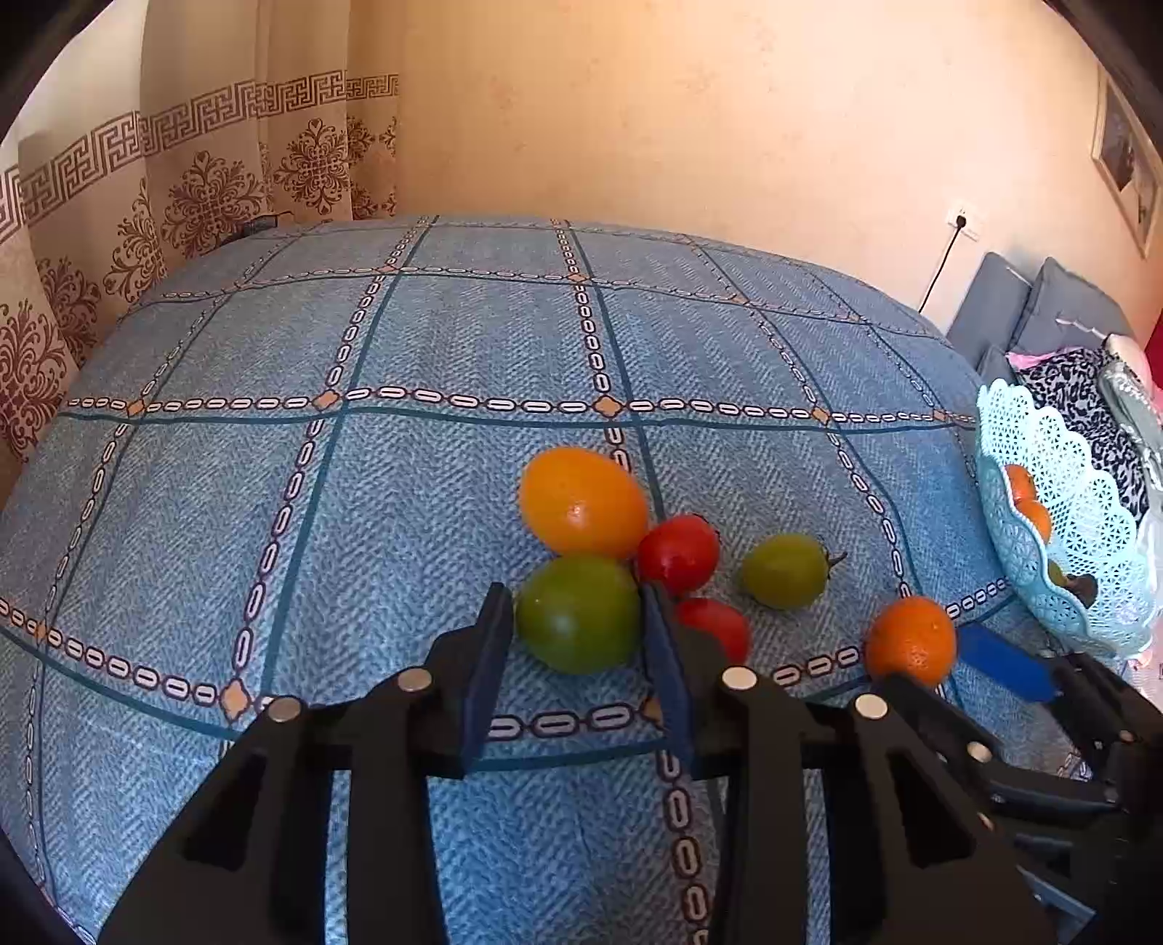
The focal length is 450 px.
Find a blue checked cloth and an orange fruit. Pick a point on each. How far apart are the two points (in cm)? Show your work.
Blue checked cloth: pixel (268, 490), depth ≈ 13.9 cm
Orange fruit: pixel (579, 500), depth ≈ 13.2 cm
Difference in the image plane ≈ 11.7 cm
Depth difference = 13.9 − 13.2 = 0.7 cm
Distance = √(difference in the image plane² + depth difference²) = √(11.7² + 0.7²) = 11.7 cm
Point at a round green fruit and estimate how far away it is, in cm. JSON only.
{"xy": [579, 602], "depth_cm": 10.8}
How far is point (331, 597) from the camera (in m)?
0.12
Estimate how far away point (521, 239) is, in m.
0.33
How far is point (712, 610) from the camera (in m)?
0.12
